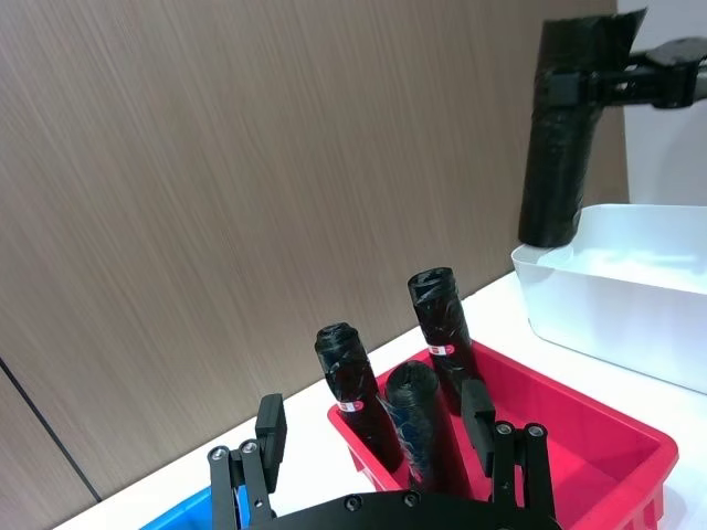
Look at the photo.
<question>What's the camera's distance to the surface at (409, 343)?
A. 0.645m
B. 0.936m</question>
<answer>A</answer>
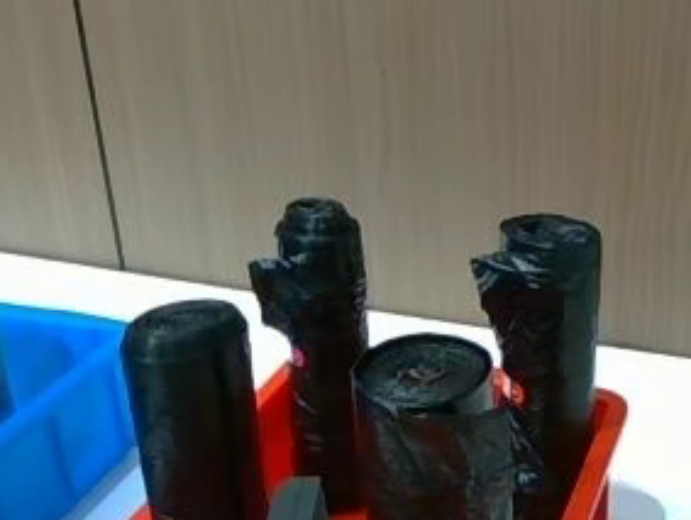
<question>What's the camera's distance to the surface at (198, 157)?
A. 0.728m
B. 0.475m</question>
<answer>A</answer>
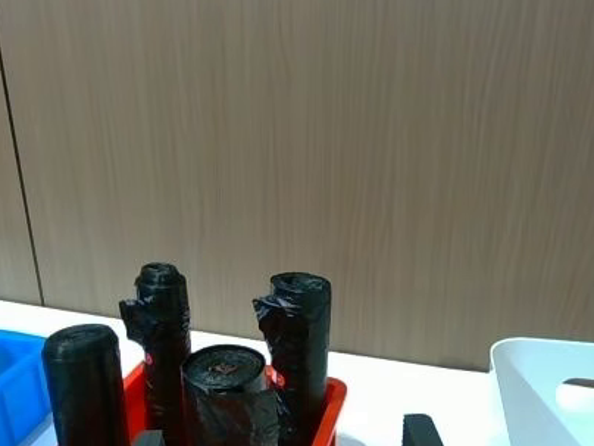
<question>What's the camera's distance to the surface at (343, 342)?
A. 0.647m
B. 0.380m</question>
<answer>A</answer>
